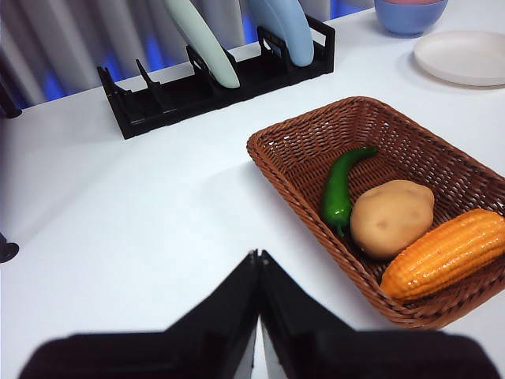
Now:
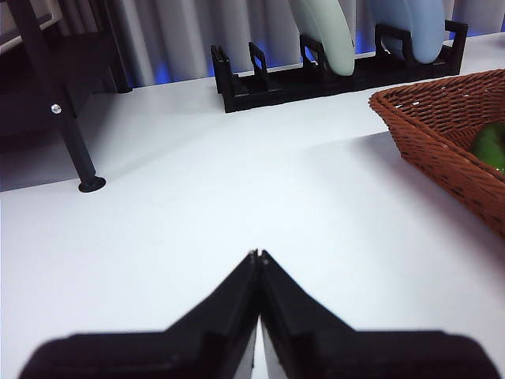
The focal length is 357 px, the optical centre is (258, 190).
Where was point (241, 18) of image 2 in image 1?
[124, 22]
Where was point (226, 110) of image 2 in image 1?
[125, 137]
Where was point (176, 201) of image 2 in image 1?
[90, 261]
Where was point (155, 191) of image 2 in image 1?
[69, 251]
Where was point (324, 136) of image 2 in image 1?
[218, 162]
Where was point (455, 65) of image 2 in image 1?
[329, 64]
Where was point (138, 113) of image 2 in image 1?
[34, 146]
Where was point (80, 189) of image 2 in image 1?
out of view
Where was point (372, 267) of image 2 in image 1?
hidden
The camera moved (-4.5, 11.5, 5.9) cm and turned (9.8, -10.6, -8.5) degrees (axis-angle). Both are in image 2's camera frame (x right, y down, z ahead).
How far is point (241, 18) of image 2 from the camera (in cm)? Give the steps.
Same point in image 1: (124, 22)
Lens distortion: small
Without the rotation = (124, 22) rotated by (-9.8, 10.6, 8.5) degrees = (220, 86)
Shift in y = 86 − 18 = 68 px
Pixels from centre = 86 − 190 = -104 px
Depth = (focal length × move down − pixels from centre × move ahead) / shift = (357 × 11.5 − (-104) × 5.9) / 68 = (4105.5 − (-613.6)) / 68 = 4719.1 / 68 = 69.4 cm
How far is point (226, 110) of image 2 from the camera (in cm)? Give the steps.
Same point in image 1: (125, 137)
Lens distortion: small
Without the rotation = (125, 137) rotated by (-9.8, 10.6, 8.5) degrees = (202, 186)
Shift in y = 186 − 110 = 76 px
Pixels from centre = 186 − 190 = -4 px
Depth = (focal length × move down − pixels from centre × move ahead) / shift = (357 × 11.5 − (-4) × 5.9) / 76 = (4105.5 − (-23.6)) / 76 = 4129.1 / 76 = 54.3 cm
